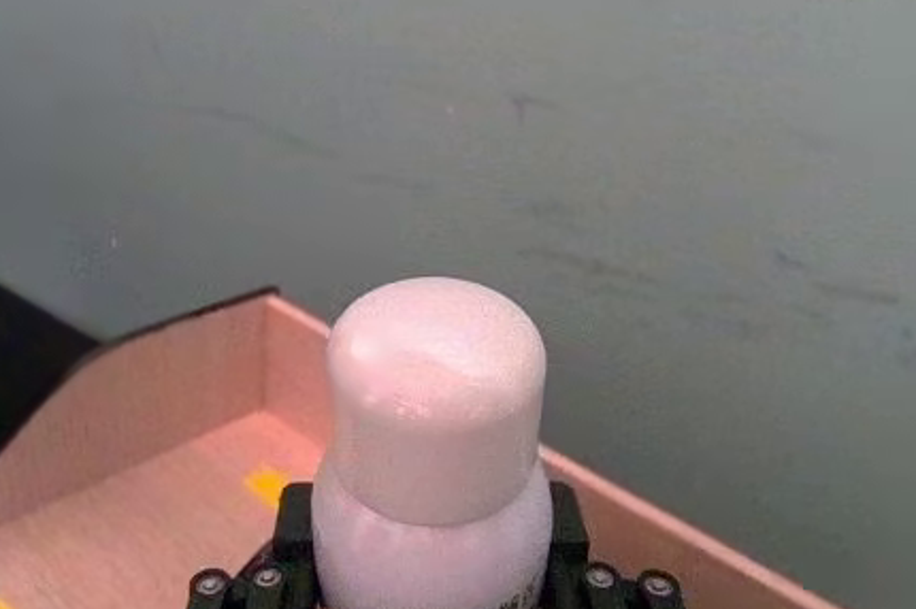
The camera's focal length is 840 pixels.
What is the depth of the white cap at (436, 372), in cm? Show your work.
True size: about 3.7 cm
Edge pixels: (436, 277), (436, 524)
Size in the image = 524 - 277 = 247 px
Distance = focal length * true size / size in the image = 840 * 3.7 / 247 = 12.6 cm
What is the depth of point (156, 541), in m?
0.29
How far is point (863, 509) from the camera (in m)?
0.30
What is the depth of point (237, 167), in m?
0.45
